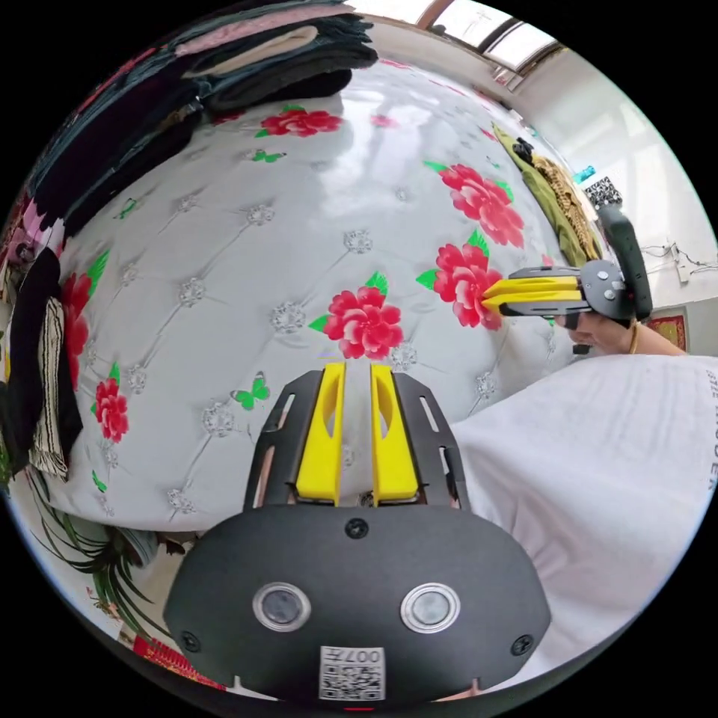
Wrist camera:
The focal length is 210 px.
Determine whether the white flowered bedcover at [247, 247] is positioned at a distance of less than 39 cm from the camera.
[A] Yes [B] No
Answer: [A] Yes
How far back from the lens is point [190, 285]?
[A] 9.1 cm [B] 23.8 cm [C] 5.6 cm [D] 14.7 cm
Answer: [D] 14.7 cm
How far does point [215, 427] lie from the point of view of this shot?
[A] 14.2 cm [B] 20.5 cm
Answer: [A] 14.2 cm
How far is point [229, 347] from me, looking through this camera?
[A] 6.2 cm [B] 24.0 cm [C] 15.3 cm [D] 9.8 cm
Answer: [C] 15.3 cm
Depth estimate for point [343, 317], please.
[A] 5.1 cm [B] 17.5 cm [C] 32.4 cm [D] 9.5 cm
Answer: [B] 17.5 cm
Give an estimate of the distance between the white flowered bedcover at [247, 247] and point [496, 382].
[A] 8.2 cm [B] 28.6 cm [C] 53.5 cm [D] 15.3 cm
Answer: [B] 28.6 cm
